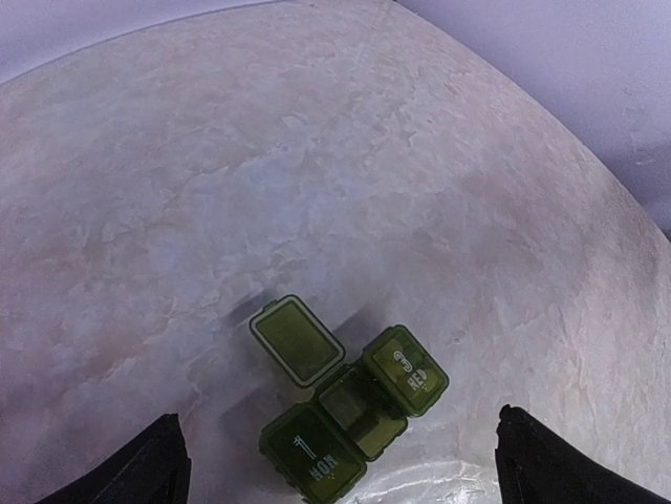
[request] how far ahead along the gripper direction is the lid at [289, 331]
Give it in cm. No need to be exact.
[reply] roughly 7 centimeters
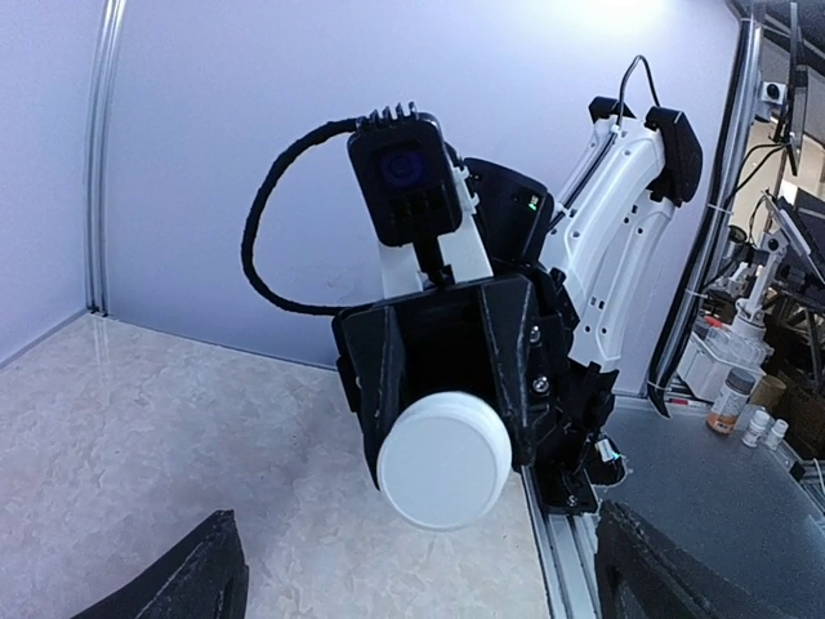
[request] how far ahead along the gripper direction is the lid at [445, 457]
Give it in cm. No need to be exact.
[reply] roughly 1 centimeter
